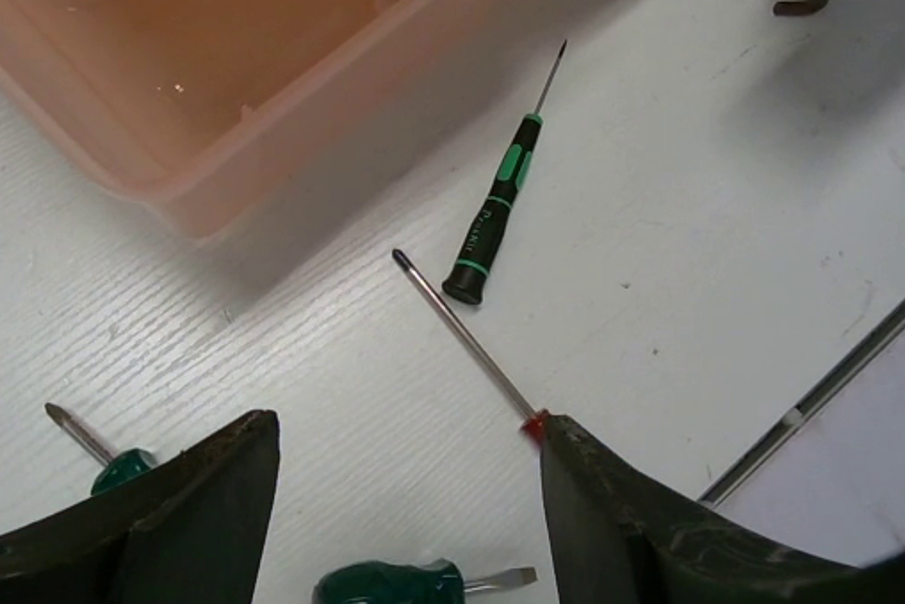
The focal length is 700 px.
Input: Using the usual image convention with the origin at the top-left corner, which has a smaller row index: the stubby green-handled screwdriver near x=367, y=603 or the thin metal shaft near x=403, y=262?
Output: The thin metal shaft
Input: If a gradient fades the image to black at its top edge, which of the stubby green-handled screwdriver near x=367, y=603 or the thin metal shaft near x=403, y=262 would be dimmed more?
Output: The thin metal shaft
